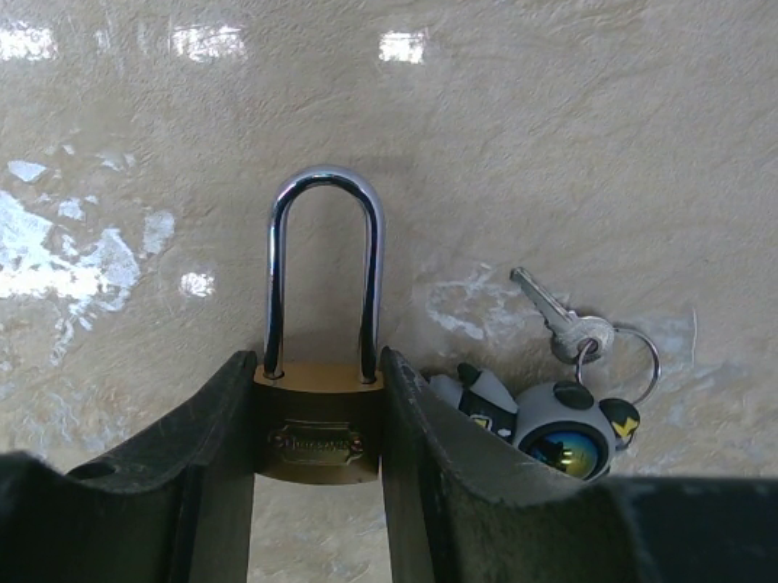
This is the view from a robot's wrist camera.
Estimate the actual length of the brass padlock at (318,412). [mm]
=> 72 millimetres
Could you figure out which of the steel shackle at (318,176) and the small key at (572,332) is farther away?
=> the small key
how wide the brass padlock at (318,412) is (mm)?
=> 26 millimetres
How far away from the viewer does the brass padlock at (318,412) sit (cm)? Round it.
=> 13 centimetres
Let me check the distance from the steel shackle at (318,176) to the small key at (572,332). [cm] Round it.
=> 8 centimetres
